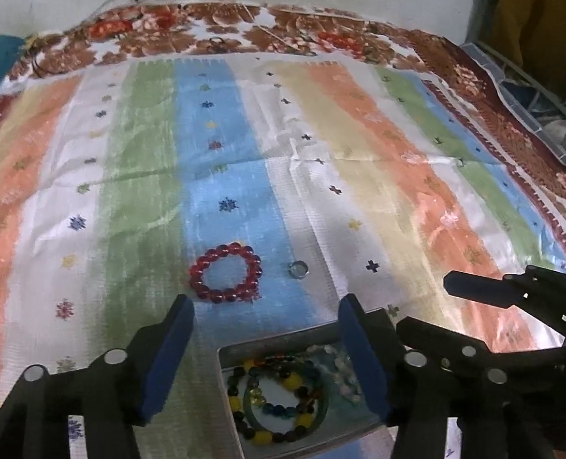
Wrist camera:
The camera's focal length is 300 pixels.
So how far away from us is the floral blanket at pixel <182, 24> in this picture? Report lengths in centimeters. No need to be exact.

approx. 68 centimeters

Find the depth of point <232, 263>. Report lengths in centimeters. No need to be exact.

approx. 30 centimeters

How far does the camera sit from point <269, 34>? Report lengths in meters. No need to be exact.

approx. 0.71 meters

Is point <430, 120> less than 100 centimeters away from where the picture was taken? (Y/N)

Y

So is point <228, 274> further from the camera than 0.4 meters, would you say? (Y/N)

N

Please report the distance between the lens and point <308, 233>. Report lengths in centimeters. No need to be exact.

approx. 34 centimeters

